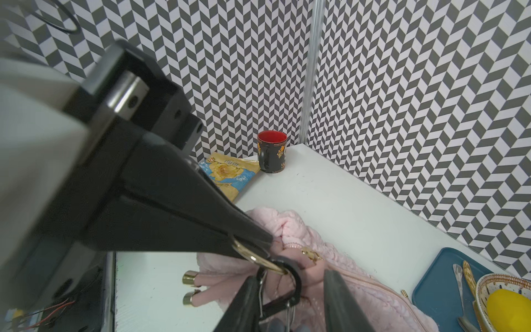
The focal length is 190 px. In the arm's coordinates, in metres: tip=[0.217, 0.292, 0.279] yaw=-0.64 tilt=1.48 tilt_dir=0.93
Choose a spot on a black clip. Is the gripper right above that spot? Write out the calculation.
Black clip: at (296, 283)
Spot straight below the gripper: (279, 303)
Error right in the picture ≈ 0.010 m
Error up in the picture ≈ 0.009 m
Picture right, in the arm's axes = (cos(yaw), sin(yaw)) = (cos(-0.64), sin(-0.64)) = (0.802, -0.597)
Picture up, in the arm's axes = (-sin(yaw), cos(yaw)) = (0.597, 0.802)
Move = error right × picture right + error up × picture up = 0.010 × (0.802, -0.597) + 0.009 × (0.597, 0.802) = (0.013, 0.001) m
New position = tip + move = (0.217, 0.292) + (0.013, 0.001) = (0.230, 0.293) m
Length of the move = √(0.013² + 0.001²) = 0.013 m
Lined up (within 0.02 m)? 0.013 < 0.02, so yes
